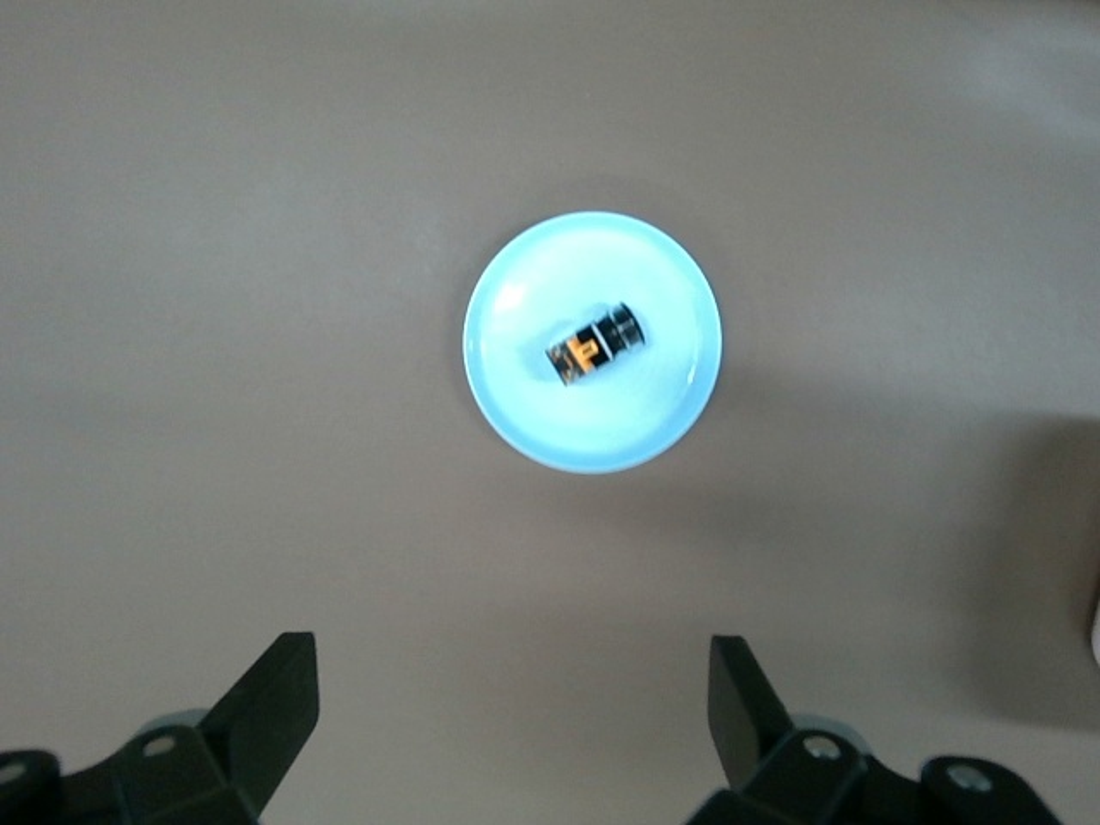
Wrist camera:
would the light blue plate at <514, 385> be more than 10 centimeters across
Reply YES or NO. YES.
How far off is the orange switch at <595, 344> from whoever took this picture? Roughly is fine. Close to 46 centimeters.
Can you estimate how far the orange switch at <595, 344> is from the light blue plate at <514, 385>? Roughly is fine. Roughly 7 centimeters in a straight line.
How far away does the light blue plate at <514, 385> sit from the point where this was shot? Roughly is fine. Around 50 centimeters.
